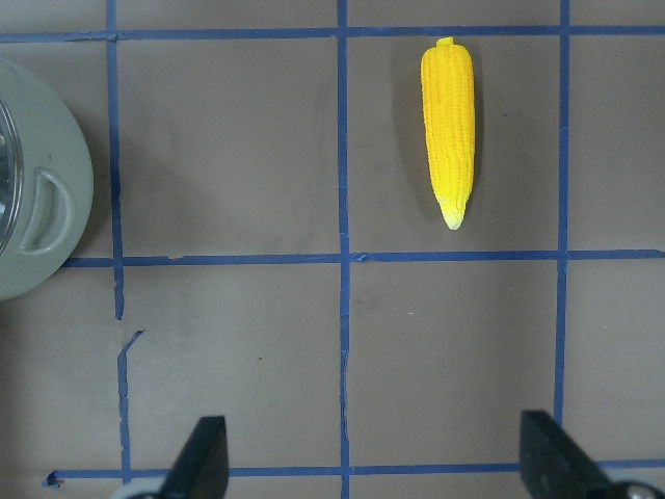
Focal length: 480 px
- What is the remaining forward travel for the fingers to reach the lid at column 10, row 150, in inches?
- The lid at column 10, row 150: 8.9 inches.
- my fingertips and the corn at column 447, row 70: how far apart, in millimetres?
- Something like 402 millimetres.
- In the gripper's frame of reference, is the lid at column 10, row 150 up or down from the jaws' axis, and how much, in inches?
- Move 4.5 inches up.
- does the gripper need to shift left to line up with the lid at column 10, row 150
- yes
